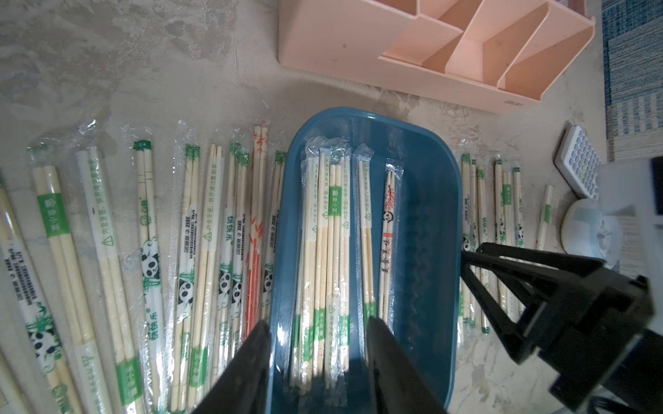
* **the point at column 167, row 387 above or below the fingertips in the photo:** below
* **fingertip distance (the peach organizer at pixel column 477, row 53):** 32.6 centimeters
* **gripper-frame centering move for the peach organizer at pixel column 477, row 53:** right 18.0 centimeters, up 11.0 centimeters
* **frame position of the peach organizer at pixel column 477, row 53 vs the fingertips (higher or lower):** higher
